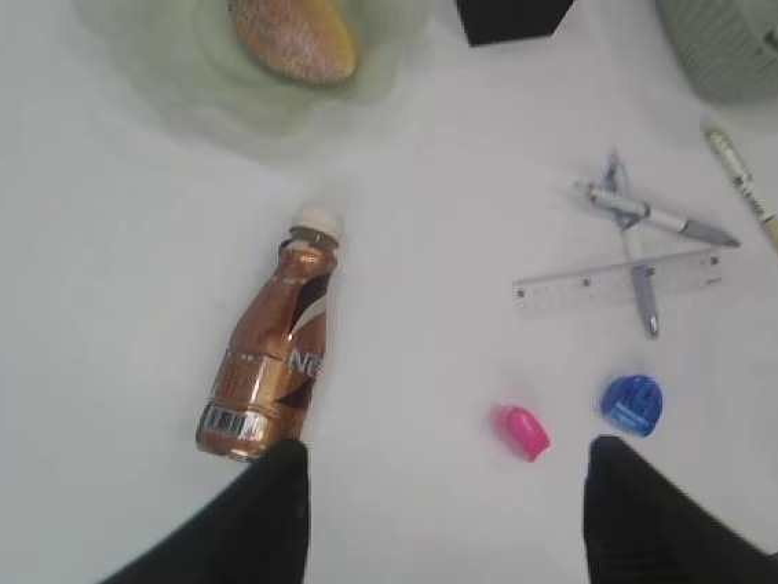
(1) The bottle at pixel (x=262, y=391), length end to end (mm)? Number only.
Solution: 159
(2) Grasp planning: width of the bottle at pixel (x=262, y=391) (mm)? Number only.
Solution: 52
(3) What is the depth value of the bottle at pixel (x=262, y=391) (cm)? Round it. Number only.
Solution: 38
